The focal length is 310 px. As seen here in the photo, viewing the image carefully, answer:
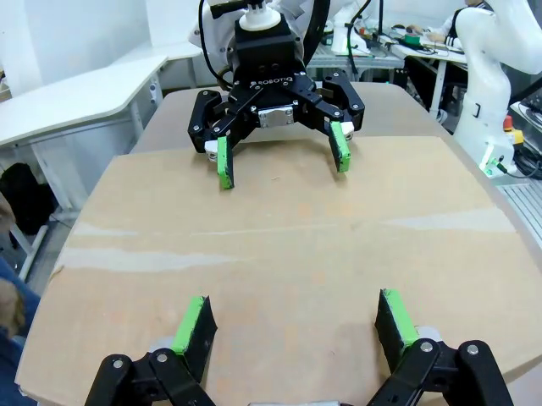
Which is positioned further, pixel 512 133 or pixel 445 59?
pixel 445 59

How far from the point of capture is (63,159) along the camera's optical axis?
4.442 feet

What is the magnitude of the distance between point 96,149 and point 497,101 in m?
1.868

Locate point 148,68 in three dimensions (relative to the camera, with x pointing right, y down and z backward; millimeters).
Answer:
(-411, -470, -906)

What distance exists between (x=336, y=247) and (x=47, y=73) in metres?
1.678

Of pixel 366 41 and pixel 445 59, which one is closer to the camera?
pixel 445 59

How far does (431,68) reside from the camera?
1598 mm

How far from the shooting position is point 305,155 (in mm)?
270

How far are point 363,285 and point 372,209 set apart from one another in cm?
6.3

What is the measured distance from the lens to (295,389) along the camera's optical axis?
11.7 cm

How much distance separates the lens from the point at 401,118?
55.7 centimetres

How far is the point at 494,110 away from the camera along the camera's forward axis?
545mm

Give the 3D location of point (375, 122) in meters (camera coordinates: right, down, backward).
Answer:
(0.197, -0.161, -0.541)

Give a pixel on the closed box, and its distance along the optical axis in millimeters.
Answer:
(271, 246), 181 millimeters

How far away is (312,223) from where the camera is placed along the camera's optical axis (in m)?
0.193

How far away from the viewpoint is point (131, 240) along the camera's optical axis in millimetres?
187

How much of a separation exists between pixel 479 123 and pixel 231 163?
25.13 inches

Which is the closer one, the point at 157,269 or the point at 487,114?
the point at 157,269
